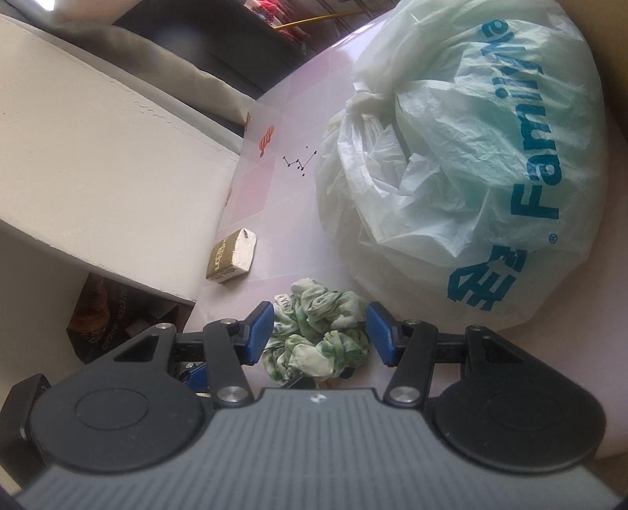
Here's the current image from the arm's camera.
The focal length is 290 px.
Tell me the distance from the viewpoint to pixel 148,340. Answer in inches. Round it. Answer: 3
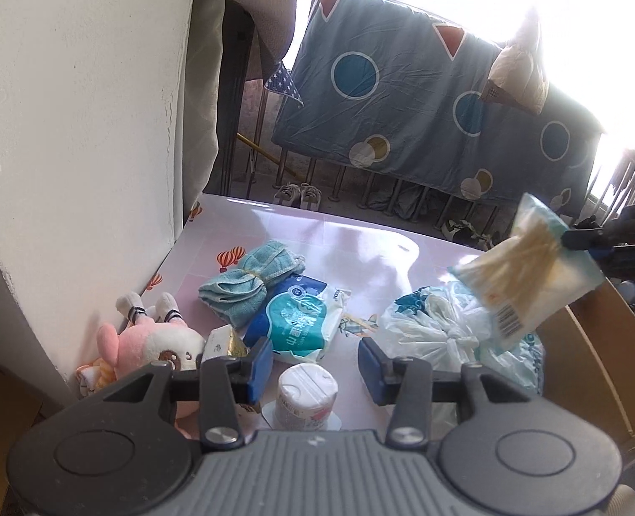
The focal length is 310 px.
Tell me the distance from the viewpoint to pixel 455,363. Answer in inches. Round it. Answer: 10
